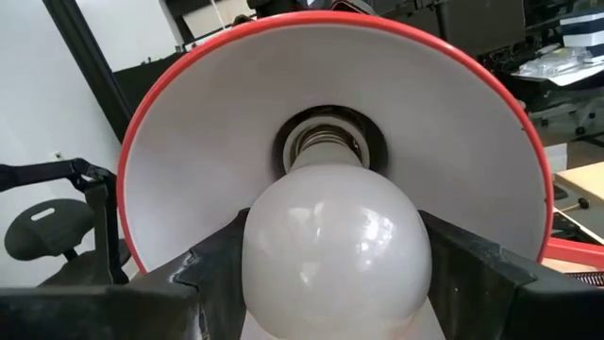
Of the point at column 383, row 301 and the point at column 562, row 133, the more remote from the camera is the point at column 562, row 133.
In the real scene, the point at column 41, row 47 and the point at column 444, row 34 are separated by 2.97 m, point to point.
Measured in 3D, the distance from the point at column 283, row 186 to the point at column 383, row 301 is 0.04 m.
The point at column 144, row 73 lies at a distance from the point at column 562, row 133 of about 3.95 m.
The camera is separated from the point at column 283, row 186 by 0.09 m.
The camera is separated from the point at column 144, row 73 by 3.00 m.
